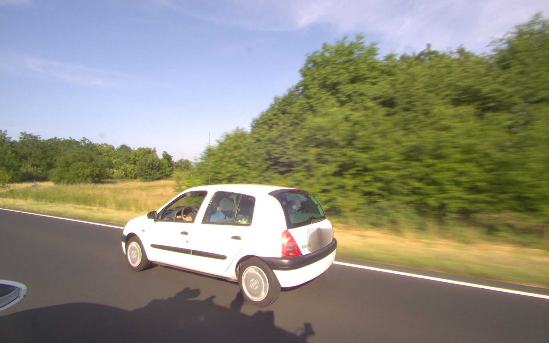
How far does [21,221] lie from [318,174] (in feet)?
36.4

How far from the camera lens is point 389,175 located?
10557mm

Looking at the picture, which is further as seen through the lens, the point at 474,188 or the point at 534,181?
the point at 474,188

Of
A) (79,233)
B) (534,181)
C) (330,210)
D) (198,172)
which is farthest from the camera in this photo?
(198,172)

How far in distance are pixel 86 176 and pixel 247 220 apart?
55.7 meters

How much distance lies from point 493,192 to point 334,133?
5.98 metres

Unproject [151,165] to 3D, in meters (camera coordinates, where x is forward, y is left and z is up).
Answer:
(60.23, 26.36, 2.25)

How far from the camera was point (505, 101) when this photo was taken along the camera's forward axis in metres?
13.3

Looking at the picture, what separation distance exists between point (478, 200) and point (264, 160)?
1122cm

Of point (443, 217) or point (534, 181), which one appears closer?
point (534, 181)

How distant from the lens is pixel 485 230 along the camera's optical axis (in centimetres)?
951

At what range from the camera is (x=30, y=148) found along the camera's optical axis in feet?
220

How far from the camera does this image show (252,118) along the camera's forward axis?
2205cm

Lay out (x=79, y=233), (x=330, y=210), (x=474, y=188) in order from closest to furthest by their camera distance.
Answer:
(x=330, y=210) < (x=79, y=233) < (x=474, y=188)

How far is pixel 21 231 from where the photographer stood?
8.10 m

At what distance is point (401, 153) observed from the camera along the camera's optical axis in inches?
456

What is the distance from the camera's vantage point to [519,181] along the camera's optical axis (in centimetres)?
830

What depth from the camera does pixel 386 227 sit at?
33.8 feet

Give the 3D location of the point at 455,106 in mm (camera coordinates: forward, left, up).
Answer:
(15968, -10254, 3855)

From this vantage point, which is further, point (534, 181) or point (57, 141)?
point (57, 141)

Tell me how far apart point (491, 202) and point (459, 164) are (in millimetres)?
1645

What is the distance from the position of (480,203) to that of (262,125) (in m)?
14.1

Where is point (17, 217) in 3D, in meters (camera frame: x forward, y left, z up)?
(10.86, 9.94, -1.53)
